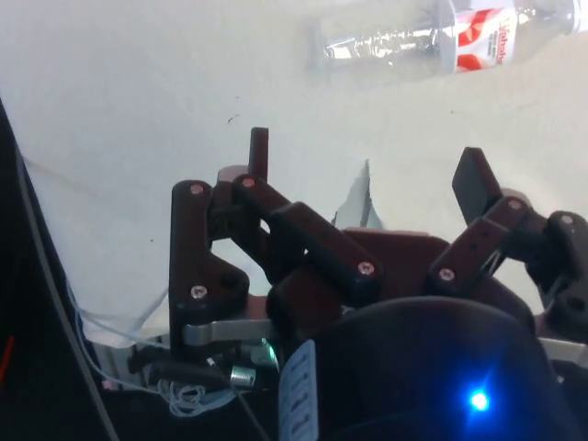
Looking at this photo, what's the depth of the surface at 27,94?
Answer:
54.2 cm.
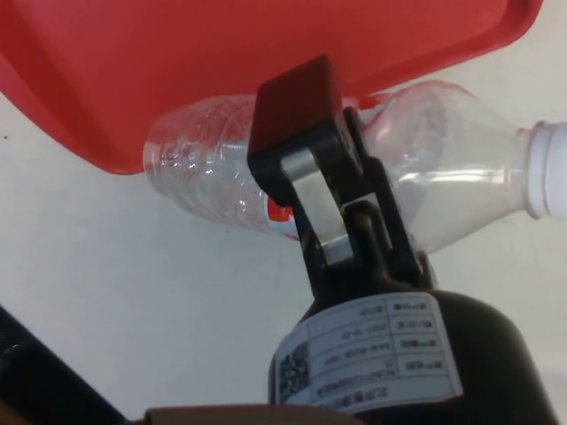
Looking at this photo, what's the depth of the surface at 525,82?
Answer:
40.2 cm.
